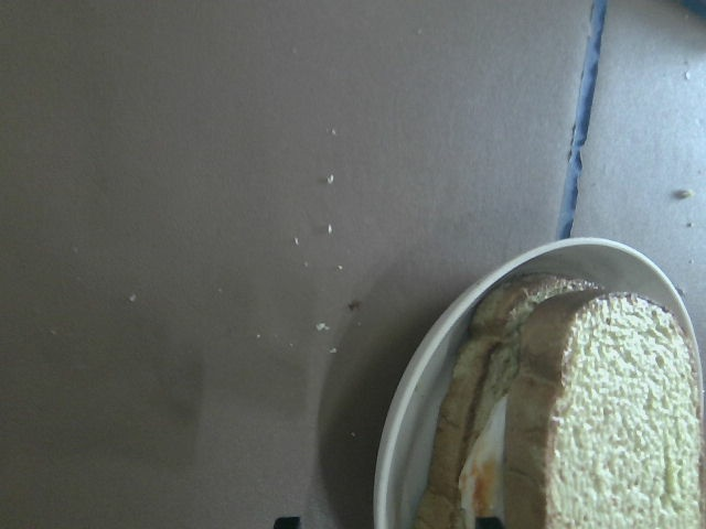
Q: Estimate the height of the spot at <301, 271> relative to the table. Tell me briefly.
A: Measured up from the table, the spot at <301, 271> is at 0.0 cm.
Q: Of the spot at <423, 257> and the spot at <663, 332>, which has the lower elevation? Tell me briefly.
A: Of the spot at <423, 257> and the spot at <663, 332>, the spot at <423, 257> is lower.
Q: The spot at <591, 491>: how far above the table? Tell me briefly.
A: The spot at <591, 491> is 6.3 cm above the table.
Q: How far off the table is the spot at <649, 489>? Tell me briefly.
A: Relative to the table, the height of the spot at <649, 489> is 6.2 cm.
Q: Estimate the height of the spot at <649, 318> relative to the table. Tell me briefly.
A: Measured up from the table, the spot at <649, 318> is at 4.8 cm.
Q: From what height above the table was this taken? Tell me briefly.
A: The camera is 18.2 cm above the table.
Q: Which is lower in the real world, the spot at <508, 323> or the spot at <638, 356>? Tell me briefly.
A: Of the spot at <508, 323> and the spot at <638, 356>, the spot at <508, 323> is lower.
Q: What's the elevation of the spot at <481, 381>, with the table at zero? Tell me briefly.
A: Measured up from the table, the spot at <481, 381> is at 2.5 cm.
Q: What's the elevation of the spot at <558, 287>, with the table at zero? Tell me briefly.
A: The spot at <558, 287> is 3.0 cm above the table.
